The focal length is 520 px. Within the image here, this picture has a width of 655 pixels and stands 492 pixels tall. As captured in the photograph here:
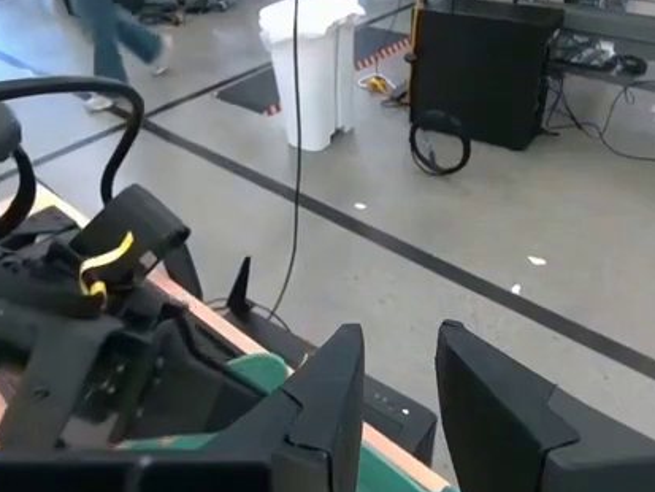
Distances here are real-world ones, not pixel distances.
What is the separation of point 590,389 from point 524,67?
1.351 meters

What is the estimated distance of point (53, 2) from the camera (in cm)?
463.7

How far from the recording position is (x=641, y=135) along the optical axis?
2355mm

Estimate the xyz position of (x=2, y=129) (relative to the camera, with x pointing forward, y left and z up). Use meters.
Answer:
(0.219, 0.134, 0.048)

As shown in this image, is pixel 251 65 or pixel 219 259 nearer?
pixel 219 259

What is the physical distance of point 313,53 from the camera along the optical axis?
2.153 m

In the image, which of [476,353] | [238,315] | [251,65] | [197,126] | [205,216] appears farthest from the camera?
[251,65]

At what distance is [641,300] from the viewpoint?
1.597 m

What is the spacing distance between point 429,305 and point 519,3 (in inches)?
60.70

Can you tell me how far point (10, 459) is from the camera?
36 millimetres

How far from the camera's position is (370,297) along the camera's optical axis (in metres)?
1.695

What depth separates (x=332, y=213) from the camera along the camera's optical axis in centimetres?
207.2

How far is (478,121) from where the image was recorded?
2.298 m

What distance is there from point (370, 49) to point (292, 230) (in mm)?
1887

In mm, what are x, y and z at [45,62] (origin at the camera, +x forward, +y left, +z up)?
(3530, 1877, 1221)

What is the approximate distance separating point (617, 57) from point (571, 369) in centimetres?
163.1

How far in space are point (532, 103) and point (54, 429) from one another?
232.1 centimetres

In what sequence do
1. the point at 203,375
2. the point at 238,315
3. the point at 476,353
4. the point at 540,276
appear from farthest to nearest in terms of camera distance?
the point at 540,276
the point at 238,315
the point at 203,375
the point at 476,353

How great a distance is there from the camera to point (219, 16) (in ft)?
13.572

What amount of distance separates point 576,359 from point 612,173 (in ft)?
3.529

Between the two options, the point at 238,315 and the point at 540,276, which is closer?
the point at 238,315

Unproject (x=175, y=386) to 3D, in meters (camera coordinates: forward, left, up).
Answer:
(0.253, 0.073, -0.068)

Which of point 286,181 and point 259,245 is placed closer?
point 259,245
